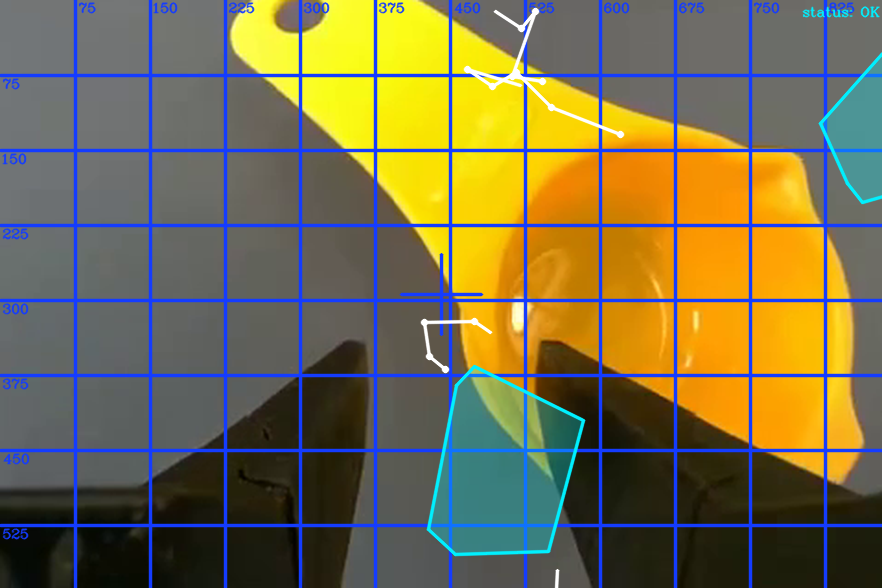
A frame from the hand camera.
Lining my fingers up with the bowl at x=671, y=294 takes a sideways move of 0.05 m to the right.
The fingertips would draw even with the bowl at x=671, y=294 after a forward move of 0.02 m.
